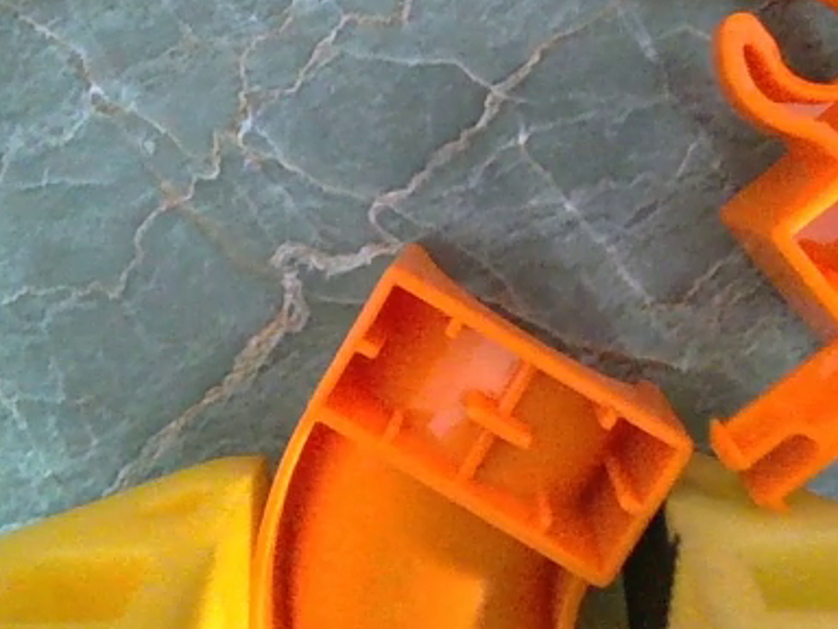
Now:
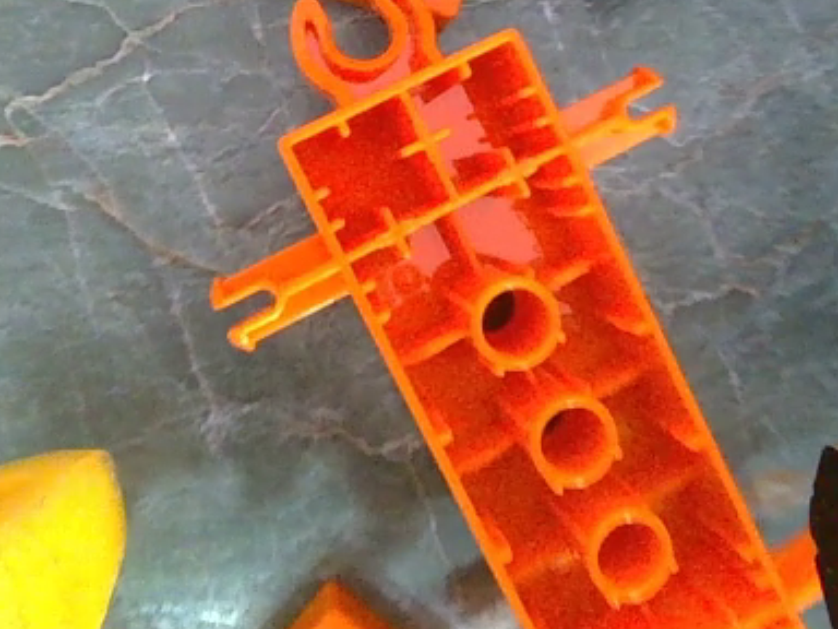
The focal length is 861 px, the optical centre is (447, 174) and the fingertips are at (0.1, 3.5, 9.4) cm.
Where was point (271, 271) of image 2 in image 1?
[795, 404]
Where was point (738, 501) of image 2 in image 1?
out of view
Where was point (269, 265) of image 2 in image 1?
[787, 394]
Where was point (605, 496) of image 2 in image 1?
out of view
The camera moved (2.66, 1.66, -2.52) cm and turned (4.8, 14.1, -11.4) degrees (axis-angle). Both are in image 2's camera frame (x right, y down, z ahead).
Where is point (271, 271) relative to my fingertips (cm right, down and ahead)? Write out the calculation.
In image 1: (795, 404)
Lens distortion: small
Without the rotation = (795, 404) rotated by (-4.8, -14.1, 11.4) degrees = (518, 509)
Disparity in x = 518 - 271 = 247 px
Pixels from centre = 518 - 447 = 71 px
Depth = (focal length × move right - pixels from centre × move ahead) / disparity = (861 × 2.66 - 71 × (-2.52)) / 247 = (2290.26 - (-178.92)) / 247 = 2469.18 / 247 = 10.0 cm
Right of the camera = (x - centre x) × depth / focal length = (271 - 447) × 10.0 / 861 = -2.0 cm
Down from the camera = (y - centre y) × depth / focal length = (271 - 174) × 10.0 / 861 = 1.1 cm
From the fingertips = (right, down, depth) - fingertips = (-2.0, 1.1, 10.0) - (0.1, 3.5, 9.4) = (-2.1, -2.4, 0.6) cm
Between the fingers? no
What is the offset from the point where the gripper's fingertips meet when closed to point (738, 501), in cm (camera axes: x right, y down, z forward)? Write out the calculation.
In image 1: out of view, so can't triangulate
Depth ≈ 10.6 cm
Right of the camera = (x - centre x) × depth / focal length = (738 - 447) × 10.6 / 861 = 3.6 cm
Down from the camera = (y - centre y) × depth / focal length = (501 - 174) × 10.6 / 861 = 4.0 cm
From the fingertips = (right, down, depth) - fingertips = (3.6, 4.0, 10.6) - (0.1, 3.5, 9.4) = (3.5, 0.5, 1.2) cm
Between the fingers? maybe
